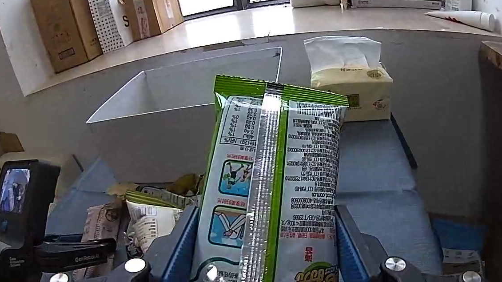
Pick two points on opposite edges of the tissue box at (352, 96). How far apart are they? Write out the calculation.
Actual size ≈ 9.0 cm
Endpoints: (350, 67), (355, 121)
Size in pixels = √((355 − 350)² + (121 − 67)²) = 54 px
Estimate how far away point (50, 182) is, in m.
0.193
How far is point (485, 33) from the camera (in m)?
0.418
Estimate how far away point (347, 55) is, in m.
0.420
